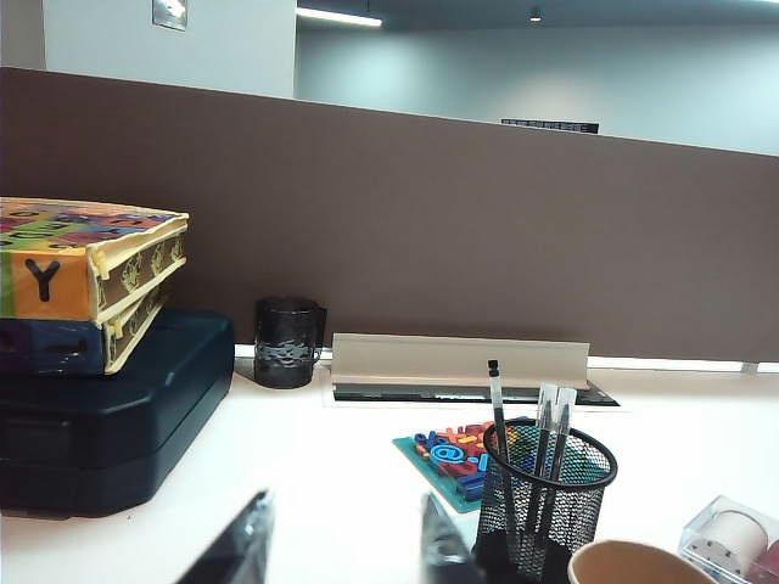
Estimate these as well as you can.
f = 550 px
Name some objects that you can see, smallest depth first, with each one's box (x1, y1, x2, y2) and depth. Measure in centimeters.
1. black mesh pen holder: [473, 419, 617, 584], 36.2 cm
2. colorful box: [0, 197, 189, 325], 39.7 cm
3. clear plastic box: [678, 496, 779, 584], 39.7 cm
4. white thread spool: [689, 510, 768, 578], 39.9 cm
5. black hard case: [0, 309, 234, 517], 40.4 cm
6. pen: [488, 360, 516, 550], 40.6 cm
7. pen: [526, 383, 557, 533], 42.7 cm
8. colorful box: [0, 287, 164, 376], 42.8 cm
9. colorful letter puzzle: [393, 421, 493, 512], 52.2 cm
10. black mug: [254, 297, 326, 388], 66.6 cm

